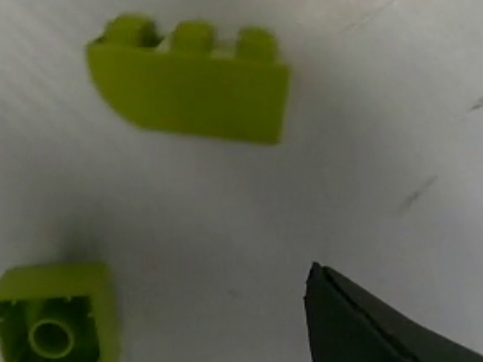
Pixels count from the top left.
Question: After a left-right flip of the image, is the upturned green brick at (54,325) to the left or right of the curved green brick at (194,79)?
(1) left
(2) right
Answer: 2

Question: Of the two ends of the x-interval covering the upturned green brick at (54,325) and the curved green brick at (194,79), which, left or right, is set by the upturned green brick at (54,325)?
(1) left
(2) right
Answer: 1

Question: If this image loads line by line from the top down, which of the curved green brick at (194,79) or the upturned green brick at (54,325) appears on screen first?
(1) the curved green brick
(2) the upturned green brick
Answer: 1

